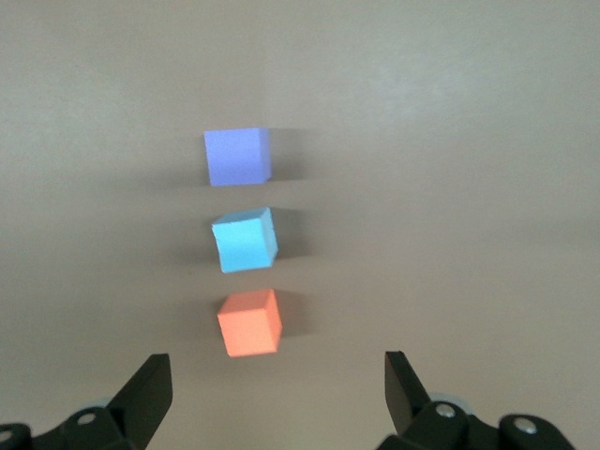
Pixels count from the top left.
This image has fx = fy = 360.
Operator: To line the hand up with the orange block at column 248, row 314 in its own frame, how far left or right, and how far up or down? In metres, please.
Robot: left: 0.052m; down: 0.081m
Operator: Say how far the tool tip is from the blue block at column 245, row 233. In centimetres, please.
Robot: 26.3cm
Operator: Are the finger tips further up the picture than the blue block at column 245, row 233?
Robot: no
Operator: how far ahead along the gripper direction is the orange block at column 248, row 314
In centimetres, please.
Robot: 27.6cm
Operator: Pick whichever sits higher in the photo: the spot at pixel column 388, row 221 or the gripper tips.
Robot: the spot at pixel column 388, row 221
